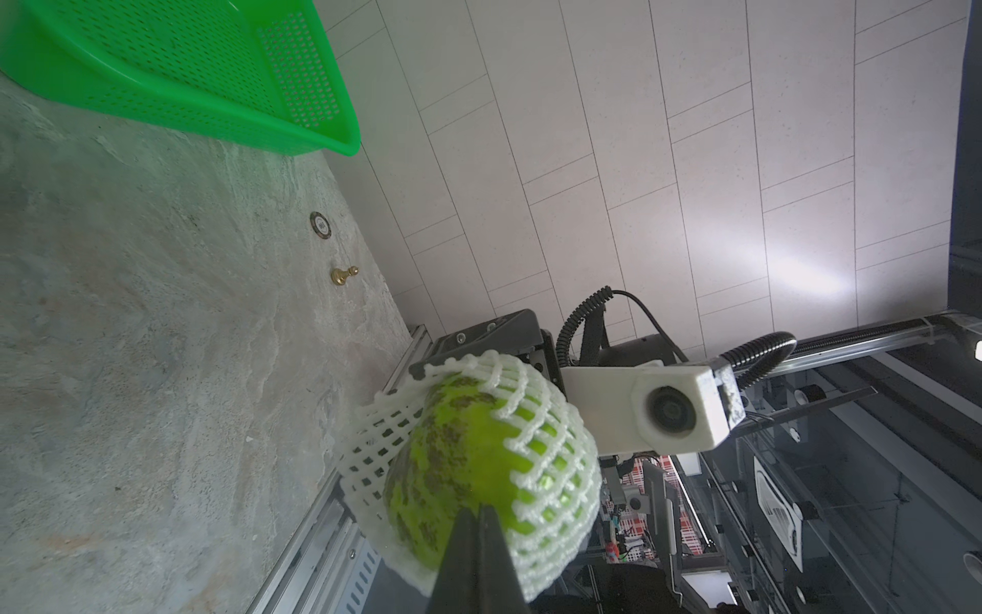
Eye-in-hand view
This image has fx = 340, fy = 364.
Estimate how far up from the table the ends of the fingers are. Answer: The tips are 11.1 inches up.
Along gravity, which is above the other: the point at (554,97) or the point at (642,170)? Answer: It's the point at (642,170).
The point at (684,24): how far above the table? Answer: Its height is 22.5 inches.
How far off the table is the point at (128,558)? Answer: It's 0.0 inches up.
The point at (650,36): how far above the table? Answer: Its height is 20.8 inches.
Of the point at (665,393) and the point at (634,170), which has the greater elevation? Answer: It's the point at (634,170).
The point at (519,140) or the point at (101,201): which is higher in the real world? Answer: It's the point at (519,140).
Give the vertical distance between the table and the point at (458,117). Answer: Its height is 8.8 inches.
